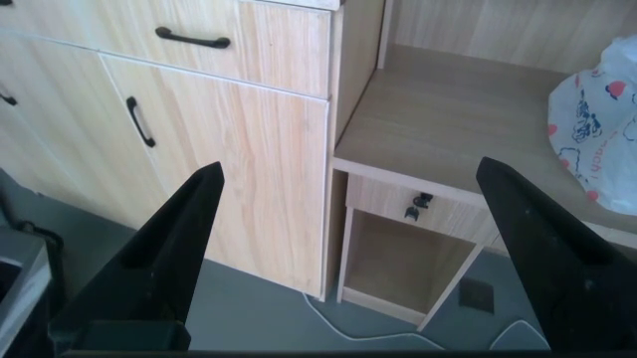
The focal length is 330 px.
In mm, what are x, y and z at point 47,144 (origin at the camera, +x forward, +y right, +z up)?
(848, -708, 105)

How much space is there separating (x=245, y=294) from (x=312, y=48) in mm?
810

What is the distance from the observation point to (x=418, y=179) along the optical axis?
1.679 ft

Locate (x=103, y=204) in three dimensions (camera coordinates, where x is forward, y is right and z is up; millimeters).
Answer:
(997, -661, -60)

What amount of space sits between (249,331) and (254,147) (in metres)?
0.619

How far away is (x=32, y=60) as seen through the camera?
626 mm

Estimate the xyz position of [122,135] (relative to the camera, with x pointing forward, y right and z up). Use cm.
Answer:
(69.6, -41.8, 10.5)

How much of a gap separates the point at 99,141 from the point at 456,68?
2.690 feet

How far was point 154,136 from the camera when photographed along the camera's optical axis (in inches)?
25.87

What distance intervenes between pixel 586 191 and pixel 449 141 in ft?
0.690

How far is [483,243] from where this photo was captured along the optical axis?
0.585 m

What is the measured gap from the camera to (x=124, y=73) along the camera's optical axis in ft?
1.834

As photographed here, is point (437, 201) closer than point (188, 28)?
No

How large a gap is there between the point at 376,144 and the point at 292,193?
0.191 meters

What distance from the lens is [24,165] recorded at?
999 mm

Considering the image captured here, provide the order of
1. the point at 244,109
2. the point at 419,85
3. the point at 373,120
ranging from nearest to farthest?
the point at 244,109
the point at 373,120
the point at 419,85

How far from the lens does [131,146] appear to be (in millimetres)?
711

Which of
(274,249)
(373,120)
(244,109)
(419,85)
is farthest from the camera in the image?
(274,249)

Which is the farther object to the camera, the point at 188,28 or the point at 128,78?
the point at 128,78

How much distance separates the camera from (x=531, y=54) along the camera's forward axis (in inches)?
27.37

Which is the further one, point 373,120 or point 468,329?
point 468,329

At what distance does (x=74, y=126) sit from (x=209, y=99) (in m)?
0.427

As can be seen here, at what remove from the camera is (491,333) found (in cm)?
94.9
